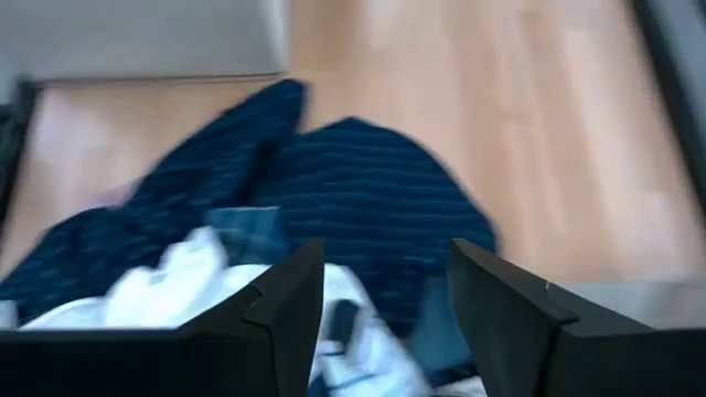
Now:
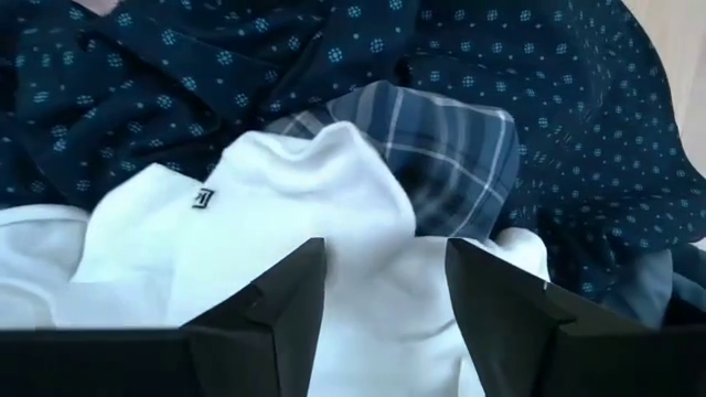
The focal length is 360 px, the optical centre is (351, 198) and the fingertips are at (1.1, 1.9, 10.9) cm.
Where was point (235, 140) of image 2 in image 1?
[169, 247]
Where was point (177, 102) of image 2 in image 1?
[146, 237]
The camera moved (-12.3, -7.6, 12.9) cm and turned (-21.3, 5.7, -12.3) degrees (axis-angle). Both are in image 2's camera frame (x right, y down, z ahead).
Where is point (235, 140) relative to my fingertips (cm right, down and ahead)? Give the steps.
Same point in image 1: (169, 247)
Lens distortion: small
Without the rotation = (169, 247) rotated by (21.3, -5.7, 12.3) degrees = (121, 62)
Shift in x = 121 − 235 = -114 px
Pixels from centre = 121 − 351 = -230 px
Depth = (focal length × move right − pixels from centre × move ahead) / shift = (360 × (-12.3) − (-230) × 12.9) / (-114) = (-4428 − (-2967)) / (-114) = -1461 / (-114) = 12.8 cm
Right of the camera = (x − centre x) × depth / focal length = (235 − 351) × 12.8 / 360 = -4.1 cm
Down from the camera = (y − centre y) × depth / focal length = (140 − 198) × 12.8 / 360 = -2.1 cm
From the fingertips = (right, down, depth) − fingertips = (-4.1, -2.1, 12.8) − (1.1, 1.9, 10.9) = (-5.2, -4.0, 1.9) cm
If I closed now, would that point be between the fingertips? no
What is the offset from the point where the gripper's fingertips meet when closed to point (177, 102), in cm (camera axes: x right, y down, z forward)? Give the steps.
Same point in image 1: (146, 237)
Lens distortion: small
Without the rotation = (146, 237) rotated by (21.3, -5.7, 12.3) degrees = (93, 44)
Shift in x = 93 − 177 = -84 px
Pixels from centre = 93 − 351 = -258 px
Depth = (focal length × move right − pixels from centre × move ahead) / shift = (360 × (-12.3) − (-258) × 12.9) / (-84) = (-4428 − (-3328.2)) / (-84) = -1099.8 / (-84) = 13.1 cm
Right of the camera = (x − centre x) × depth / focal length = (177 − 351) × 13.1 / 360 = -6.3 cm
Down from the camera = (y − centre y) × depth / focal length = (102 − 198) × 13.1 / 360 = -3.5 cm
From the fingertips = (right, down, depth) − fingertips = (-6.3, -3.5, 13.1) − (1.1, 1.9, 10.9) = (-7.4, -5.4, 2.2) cm
If I closed now, would that point be between the fingertips? no
